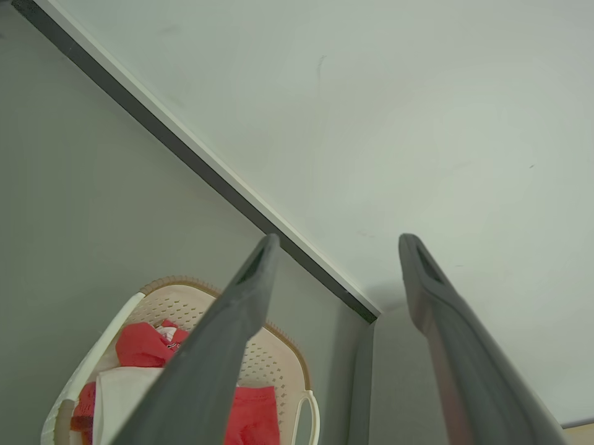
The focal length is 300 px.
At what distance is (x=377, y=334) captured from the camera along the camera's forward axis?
70.9cm

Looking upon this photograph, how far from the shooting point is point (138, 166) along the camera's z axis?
59.2 cm

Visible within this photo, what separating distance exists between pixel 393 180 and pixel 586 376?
1109 mm

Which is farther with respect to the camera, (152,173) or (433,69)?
(152,173)

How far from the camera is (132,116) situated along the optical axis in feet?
2.05

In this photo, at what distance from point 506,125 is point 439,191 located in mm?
171

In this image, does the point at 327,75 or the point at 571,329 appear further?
the point at 571,329

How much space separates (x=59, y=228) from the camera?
1.487ft

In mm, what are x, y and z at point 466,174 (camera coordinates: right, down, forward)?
(340, -98, 571)

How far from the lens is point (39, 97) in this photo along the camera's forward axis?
511 millimetres

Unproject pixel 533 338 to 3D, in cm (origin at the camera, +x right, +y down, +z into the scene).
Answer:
(74.0, 36.5, 83.1)

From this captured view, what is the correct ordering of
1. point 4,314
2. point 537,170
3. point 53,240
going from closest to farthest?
1. point 4,314
2. point 53,240
3. point 537,170

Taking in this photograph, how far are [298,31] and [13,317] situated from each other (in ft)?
1.79

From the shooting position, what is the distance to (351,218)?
68.8 centimetres

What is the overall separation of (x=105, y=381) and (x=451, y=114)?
0.66 m

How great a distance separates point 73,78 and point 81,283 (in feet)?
1.22

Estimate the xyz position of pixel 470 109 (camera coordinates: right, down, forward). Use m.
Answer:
(0.305, -0.201, 0.501)

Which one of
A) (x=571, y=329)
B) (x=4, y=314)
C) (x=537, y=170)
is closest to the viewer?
(x=4, y=314)

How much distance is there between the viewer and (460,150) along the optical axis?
0.55m

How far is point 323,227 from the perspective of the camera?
2.355ft

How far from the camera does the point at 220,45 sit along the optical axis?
520 millimetres

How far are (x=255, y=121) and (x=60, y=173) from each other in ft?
1.04

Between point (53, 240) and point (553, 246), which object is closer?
point (53, 240)
